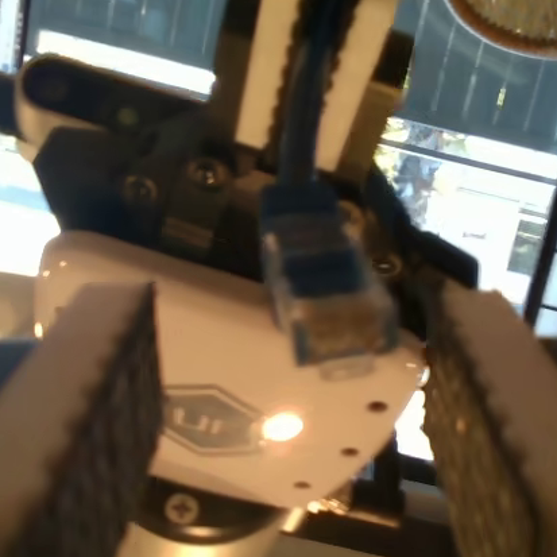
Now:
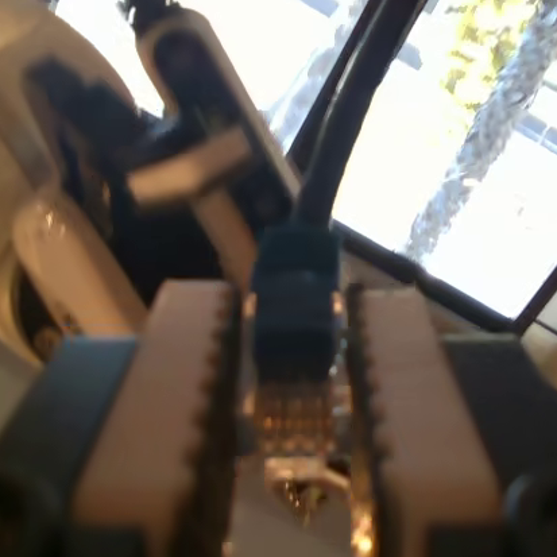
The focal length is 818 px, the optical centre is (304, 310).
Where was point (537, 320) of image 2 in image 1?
hidden
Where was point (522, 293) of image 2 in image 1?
hidden
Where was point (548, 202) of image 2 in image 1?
hidden
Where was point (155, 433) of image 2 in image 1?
moved
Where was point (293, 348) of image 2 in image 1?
moved
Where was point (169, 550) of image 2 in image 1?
on the gripper
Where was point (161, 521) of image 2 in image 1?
on the gripper
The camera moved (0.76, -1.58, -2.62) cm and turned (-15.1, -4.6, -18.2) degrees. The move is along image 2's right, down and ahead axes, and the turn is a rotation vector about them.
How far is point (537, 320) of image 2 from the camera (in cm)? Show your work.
In image 1: hidden, so can't triangulate
Depth ≈ 234.6 cm
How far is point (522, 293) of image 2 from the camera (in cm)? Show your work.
In image 1: hidden, so can't triangulate
Depth ≈ 233.0 cm
